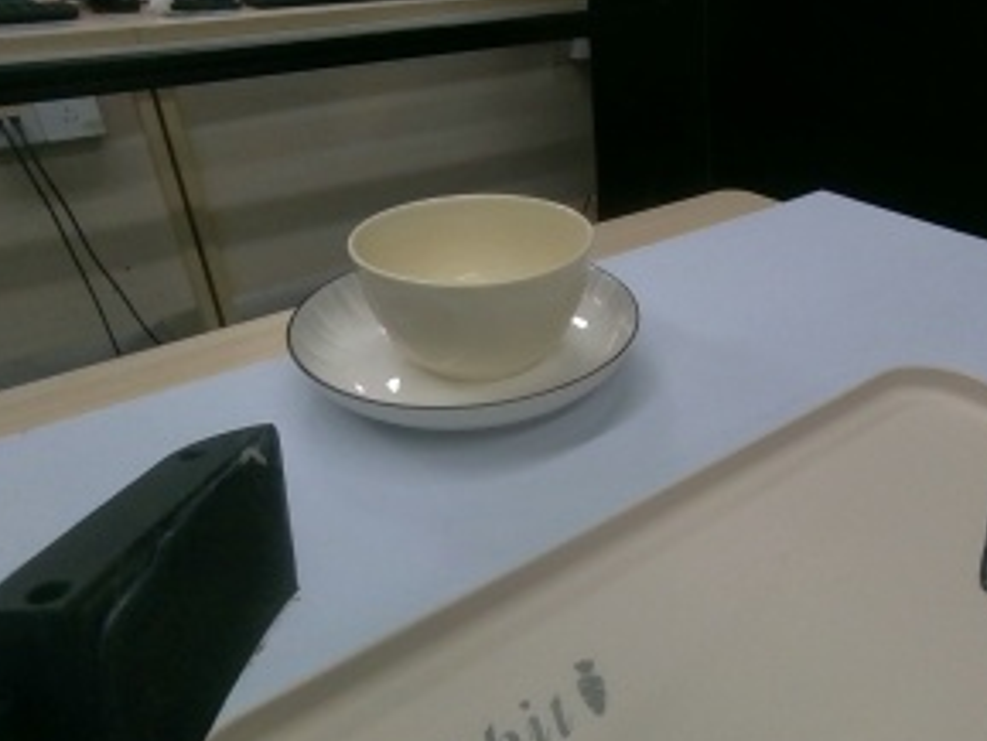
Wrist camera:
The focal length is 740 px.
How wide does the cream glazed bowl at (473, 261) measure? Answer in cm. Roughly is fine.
I'd estimate 10 centimetres.
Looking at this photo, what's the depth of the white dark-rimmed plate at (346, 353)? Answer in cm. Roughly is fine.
I'd say 40 centimetres.
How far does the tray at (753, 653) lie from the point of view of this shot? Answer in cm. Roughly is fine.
Estimated at 24 centimetres.
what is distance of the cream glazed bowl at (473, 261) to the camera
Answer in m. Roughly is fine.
Estimated at 0.42 metres.
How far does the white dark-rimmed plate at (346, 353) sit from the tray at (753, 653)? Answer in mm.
That's roughly 258 millimetres.
